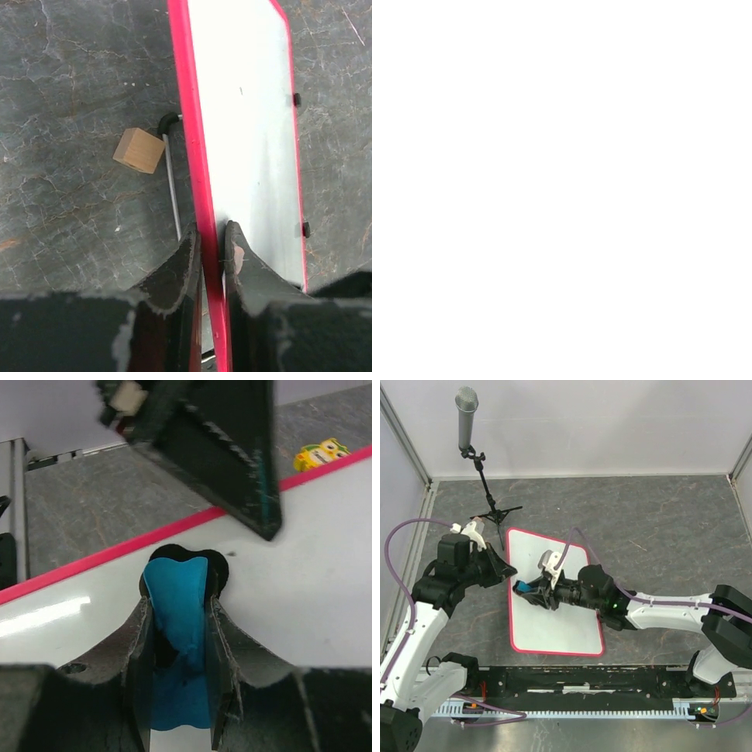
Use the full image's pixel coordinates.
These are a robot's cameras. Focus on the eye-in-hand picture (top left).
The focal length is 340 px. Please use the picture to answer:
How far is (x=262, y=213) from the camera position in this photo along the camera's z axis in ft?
0.62

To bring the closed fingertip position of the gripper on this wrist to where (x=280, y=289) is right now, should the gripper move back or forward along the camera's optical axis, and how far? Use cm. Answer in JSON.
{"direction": "back", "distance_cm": 7.2}

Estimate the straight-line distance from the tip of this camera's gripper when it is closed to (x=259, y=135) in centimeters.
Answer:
7.3

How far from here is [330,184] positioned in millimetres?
457

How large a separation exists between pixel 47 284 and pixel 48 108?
14.4cm

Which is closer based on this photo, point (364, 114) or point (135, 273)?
point (135, 273)

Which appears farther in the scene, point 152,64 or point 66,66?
point 152,64

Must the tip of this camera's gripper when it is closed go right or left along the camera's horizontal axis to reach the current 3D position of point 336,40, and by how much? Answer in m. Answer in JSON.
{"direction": "right", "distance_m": 0.192}

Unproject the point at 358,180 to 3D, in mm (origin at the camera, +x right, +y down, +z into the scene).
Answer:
(263, -8, 488)

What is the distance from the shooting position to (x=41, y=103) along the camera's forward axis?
27.4 cm

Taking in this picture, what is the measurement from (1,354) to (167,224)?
306mm

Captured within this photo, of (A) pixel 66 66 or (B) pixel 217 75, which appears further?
(A) pixel 66 66

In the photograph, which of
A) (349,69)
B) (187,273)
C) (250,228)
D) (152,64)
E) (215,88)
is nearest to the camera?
(187,273)

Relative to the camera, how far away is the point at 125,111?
12.08 inches

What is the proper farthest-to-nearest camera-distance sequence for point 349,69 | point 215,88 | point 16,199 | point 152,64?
point 349,69 > point 152,64 > point 16,199 > point 215,88

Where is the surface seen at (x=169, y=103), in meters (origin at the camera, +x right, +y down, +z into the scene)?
(-0.015, -0.080, 0.327)

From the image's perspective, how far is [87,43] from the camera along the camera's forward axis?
286 mm

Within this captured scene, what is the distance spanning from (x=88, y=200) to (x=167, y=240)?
88mm

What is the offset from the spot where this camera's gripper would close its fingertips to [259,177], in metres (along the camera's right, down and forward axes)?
(0.030, -0.024, 0.040)

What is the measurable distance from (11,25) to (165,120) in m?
0.14

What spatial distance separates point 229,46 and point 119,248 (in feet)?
0.72

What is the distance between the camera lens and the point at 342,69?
0.45 meters

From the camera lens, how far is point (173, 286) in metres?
0.08

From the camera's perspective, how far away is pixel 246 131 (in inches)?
6.65

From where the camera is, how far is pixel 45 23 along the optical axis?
27.0 cm

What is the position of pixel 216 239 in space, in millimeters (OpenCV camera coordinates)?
(11, 19, 120)

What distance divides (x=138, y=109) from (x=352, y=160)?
33.4 centimetres
